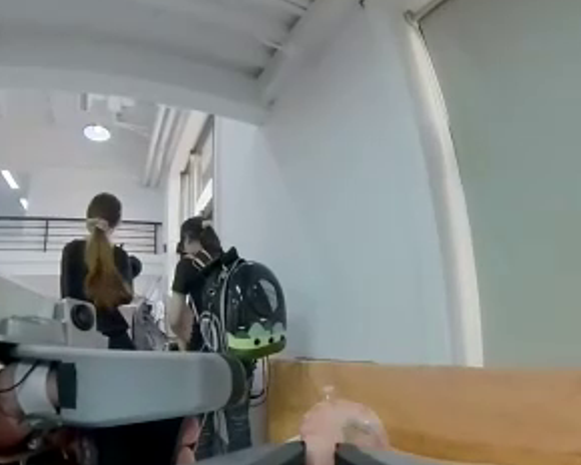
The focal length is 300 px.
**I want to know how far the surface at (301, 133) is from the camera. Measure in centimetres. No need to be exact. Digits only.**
181

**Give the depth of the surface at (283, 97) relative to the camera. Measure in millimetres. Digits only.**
2085

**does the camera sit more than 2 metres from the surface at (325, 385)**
Nope

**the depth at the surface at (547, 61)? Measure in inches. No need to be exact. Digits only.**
32

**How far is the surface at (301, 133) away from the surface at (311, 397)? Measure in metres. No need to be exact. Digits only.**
1.46

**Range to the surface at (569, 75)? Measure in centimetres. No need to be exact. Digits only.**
75

